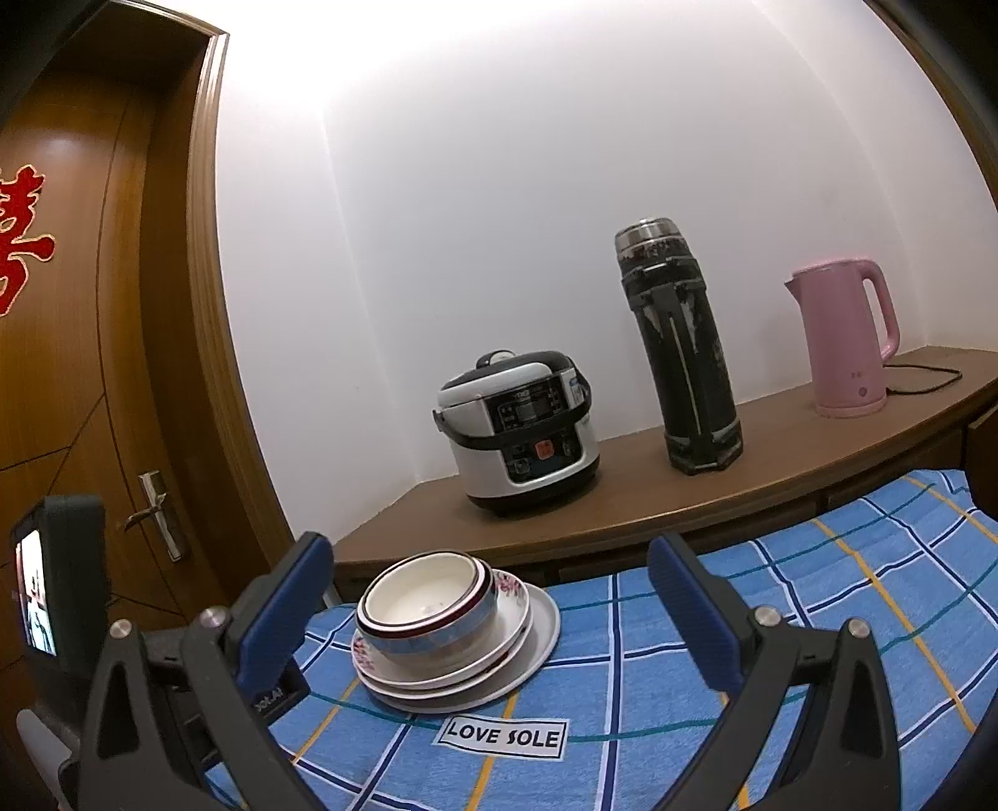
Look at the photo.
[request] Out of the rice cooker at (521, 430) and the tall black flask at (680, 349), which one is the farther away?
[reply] the rice cooker
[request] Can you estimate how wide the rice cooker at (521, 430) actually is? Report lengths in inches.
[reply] 8.0 inches
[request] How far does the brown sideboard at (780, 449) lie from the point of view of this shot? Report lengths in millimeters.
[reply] 394 millimeters
